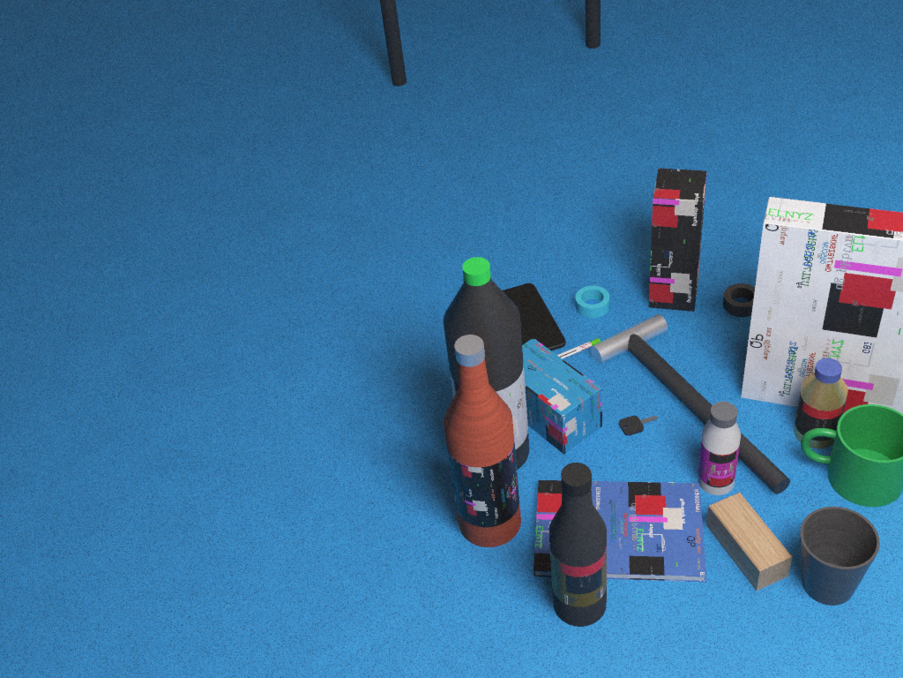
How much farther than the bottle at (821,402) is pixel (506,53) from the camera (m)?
0.81 m
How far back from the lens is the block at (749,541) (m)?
1.23 m
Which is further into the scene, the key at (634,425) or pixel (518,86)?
Pixel (518,86)
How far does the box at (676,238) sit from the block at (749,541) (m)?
0.44 m
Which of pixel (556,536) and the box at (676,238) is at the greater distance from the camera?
The box at (676,238)
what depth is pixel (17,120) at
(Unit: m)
2.12 m
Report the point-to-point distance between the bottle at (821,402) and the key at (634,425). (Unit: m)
0.23 m
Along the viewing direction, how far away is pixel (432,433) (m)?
1.45 m
